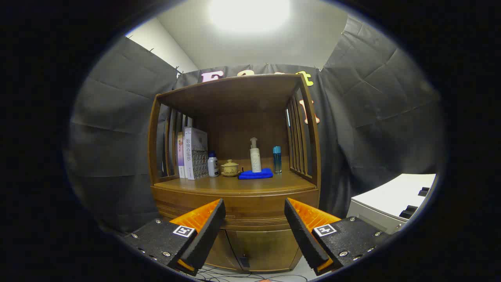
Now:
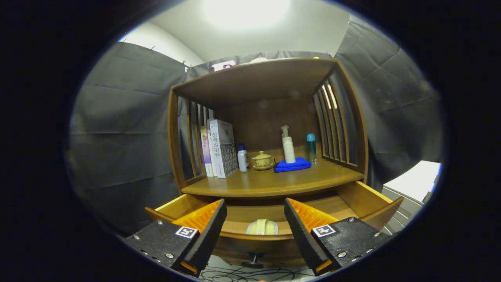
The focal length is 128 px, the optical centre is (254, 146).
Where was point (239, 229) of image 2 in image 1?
hidden
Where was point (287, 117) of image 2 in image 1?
[258, 130]
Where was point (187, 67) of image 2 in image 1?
[179, 73]
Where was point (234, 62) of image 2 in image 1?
[222, 73]
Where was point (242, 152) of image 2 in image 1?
[212, 159]
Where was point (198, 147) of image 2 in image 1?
[174, 150]
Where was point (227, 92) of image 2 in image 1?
[204, 104]
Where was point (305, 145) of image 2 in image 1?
[272, 156]
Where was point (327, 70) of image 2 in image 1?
[293, 86]
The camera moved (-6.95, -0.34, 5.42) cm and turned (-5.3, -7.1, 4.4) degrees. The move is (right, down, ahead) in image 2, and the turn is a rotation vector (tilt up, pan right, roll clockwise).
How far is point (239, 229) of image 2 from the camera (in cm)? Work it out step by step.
Same point in image 1: hidden, so can't triangulate
Estimated depth ≈ 25.8 cm
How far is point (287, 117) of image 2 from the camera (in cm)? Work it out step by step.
Same point in image 1: (258, 130)
Lens distortion: too large to triangulate
Estimated depth ≈ 61.7 cm
